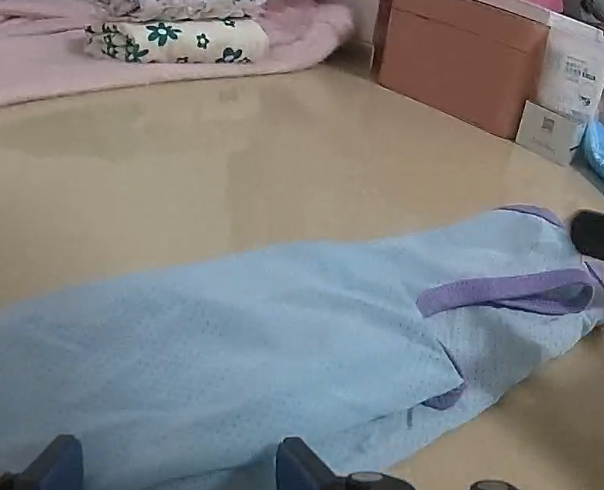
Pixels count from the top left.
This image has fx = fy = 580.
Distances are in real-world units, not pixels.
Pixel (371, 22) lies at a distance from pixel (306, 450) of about 67 cm.
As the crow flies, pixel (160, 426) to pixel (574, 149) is 54 cm.
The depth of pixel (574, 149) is 55 cm.
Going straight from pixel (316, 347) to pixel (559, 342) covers 13 cm.
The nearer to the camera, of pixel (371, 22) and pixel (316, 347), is pixel (316, 347).
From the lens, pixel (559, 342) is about 24 cm away.
